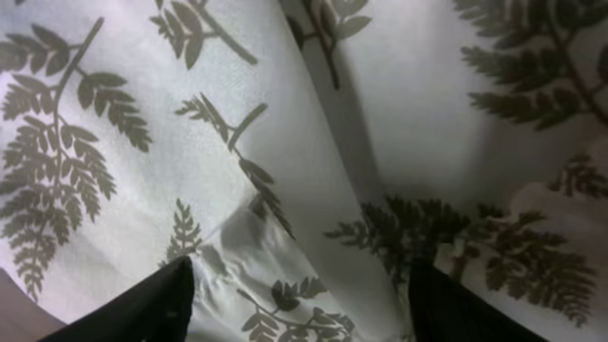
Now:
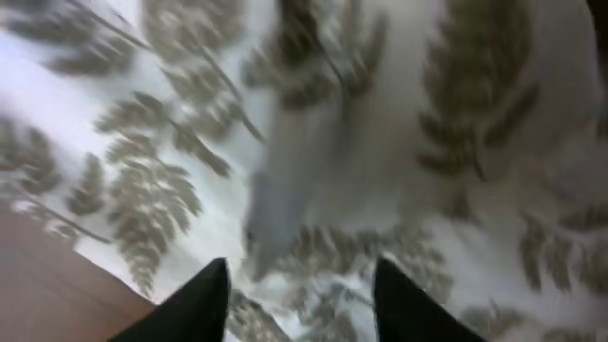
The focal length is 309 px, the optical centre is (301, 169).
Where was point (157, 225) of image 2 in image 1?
[60, 206]
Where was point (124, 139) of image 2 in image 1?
[24, 86]
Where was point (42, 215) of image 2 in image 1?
out of view
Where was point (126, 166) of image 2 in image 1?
[27, 125]
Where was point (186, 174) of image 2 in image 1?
[95, 140]
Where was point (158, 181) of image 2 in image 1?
[64, 148]
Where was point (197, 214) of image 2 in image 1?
[109, 195]
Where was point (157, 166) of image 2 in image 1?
[62, 128]
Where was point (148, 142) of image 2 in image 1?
[52, 93]
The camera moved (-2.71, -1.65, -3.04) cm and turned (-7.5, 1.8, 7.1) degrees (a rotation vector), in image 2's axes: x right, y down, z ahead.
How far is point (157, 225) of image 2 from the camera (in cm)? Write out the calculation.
In image 1: (60, 206)
Lens distortion: small
Without the rotation = (60, 206) rotated by (7.5, -1.8, -7.1) degrees = (51, 196)
Disparity in x = 51 - 157 = -106 px
Pixels from centre = 51 - 301 = -250 px
Depth = (focal length * move right - pixels from centre * move ahead) / disparity = (309 * (-2.71) - (-250) * (-3.04)) / (-106) = (-837.39 - 760) / (-106) = -1597.39 / (-106) = 15.1 cm
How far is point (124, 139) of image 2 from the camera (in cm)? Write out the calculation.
In image 1: (24, 86)
Lens distortion: small
Without the rotation = (24, 86) rotated by (7.5, -1.8, -7.1) degrees = (-17, 76)
Disparity in x = -17 - 124 = -141 px
Pixels from centre = -17 - 301 = -318 px
Depth = (focal length * move right - pixels from centre * move ahead) / disparity = (309 * (-2.71) - (-318) * (-3.04)) / (-141) = (-837.39 - 966.72) / (-141) = -1804.11 / (-141) = 12.8 cm
